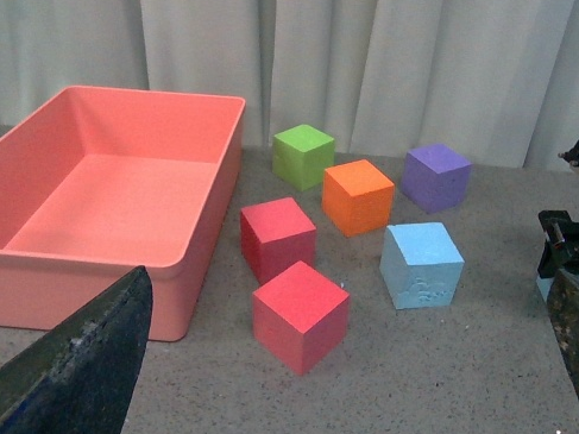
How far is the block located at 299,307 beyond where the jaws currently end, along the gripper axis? 0.212 m
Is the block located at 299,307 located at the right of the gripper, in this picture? no
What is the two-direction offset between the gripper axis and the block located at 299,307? left by 0.013 m, down by 0.204 m
